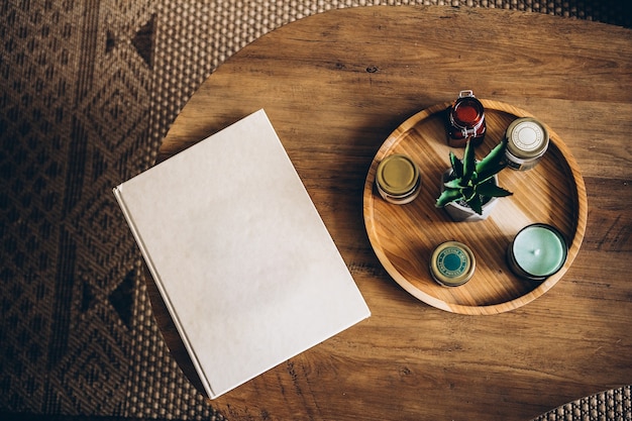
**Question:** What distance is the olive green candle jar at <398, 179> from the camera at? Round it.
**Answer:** Looks like 1.06 metres.

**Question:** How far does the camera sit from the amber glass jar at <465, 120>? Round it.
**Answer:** It's about 1.05 metres away.

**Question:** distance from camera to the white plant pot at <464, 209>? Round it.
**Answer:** 1.04 metres from the camera.

